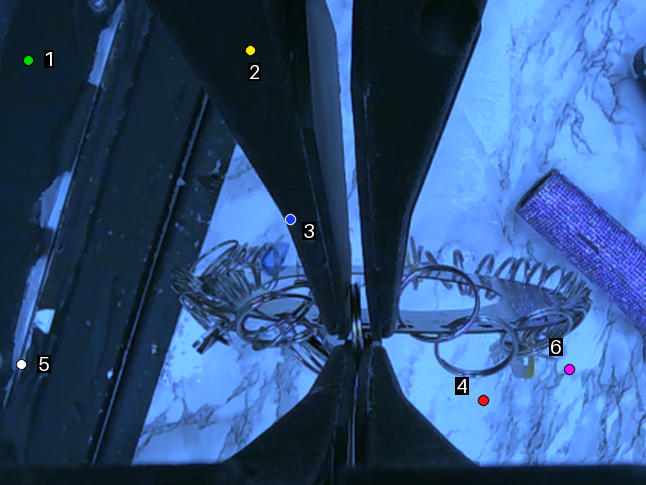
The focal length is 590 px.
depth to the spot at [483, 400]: 385 mm
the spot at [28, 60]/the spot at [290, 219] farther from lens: the spot at [28, 60]
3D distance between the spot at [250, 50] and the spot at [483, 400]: 347 mm
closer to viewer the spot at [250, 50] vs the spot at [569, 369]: the spot at [250, 50]
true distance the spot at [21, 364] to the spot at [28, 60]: 196 mm
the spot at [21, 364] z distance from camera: 409 mm
